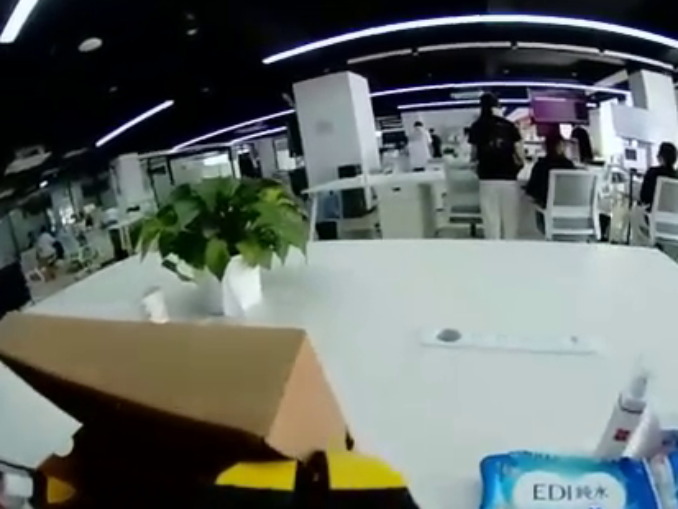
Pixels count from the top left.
What's the z-distance of the surface at [598, 219] from the camera? 213 centimetres
camera to the white desk at [476, 376] distance pls 41 centimetres
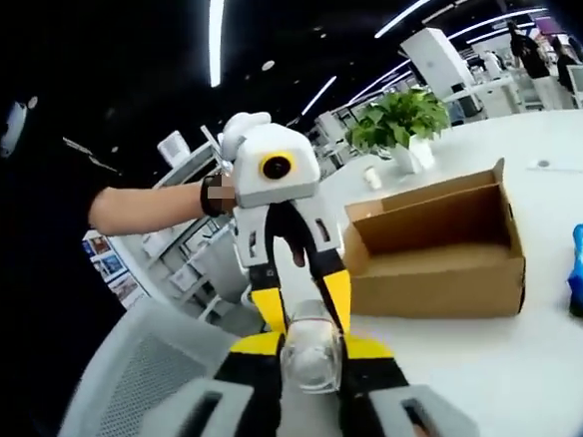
What's the z-distance of the bottle at [307, 351] from the camera? 8 centimetres
camera to the surface at [311, 228] distance pls 18 centimetres
